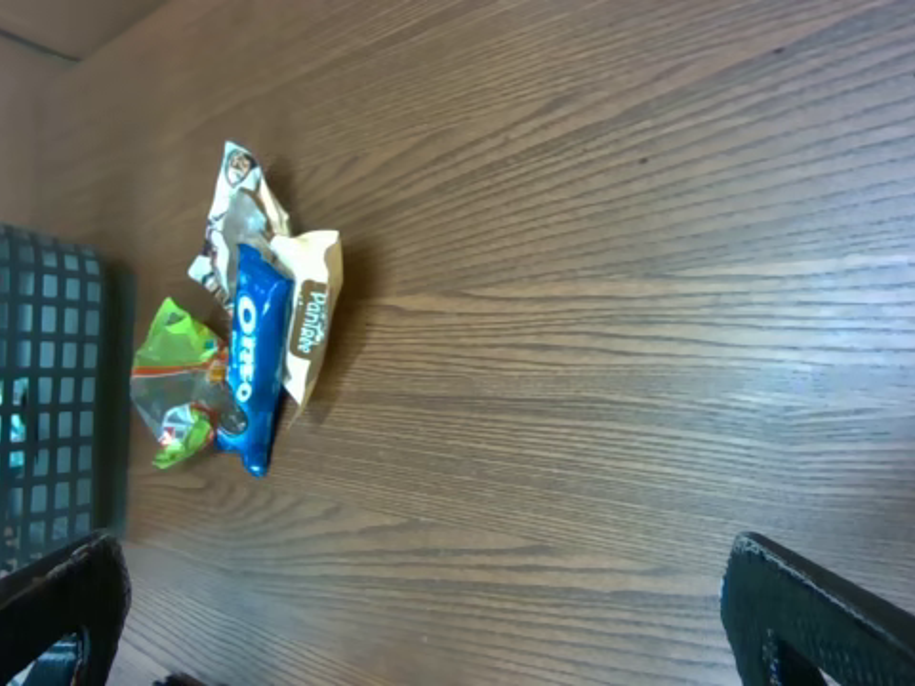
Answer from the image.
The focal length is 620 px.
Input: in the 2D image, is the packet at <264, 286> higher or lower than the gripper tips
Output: In the 2D image, the packet at <264, 286> appears higher than the gripper tips.
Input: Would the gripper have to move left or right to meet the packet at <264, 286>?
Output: To center on the packet at <264, 286>, the arm must translate left.
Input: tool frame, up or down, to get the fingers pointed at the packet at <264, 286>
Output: To aim directly at the packet at <264, 286>, the end effector must shift, in its own frame, down.
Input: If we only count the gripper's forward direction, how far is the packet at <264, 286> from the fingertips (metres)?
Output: The along-axis distance from the fingertips to the packet at <264, 286> works out to 0.368 m.
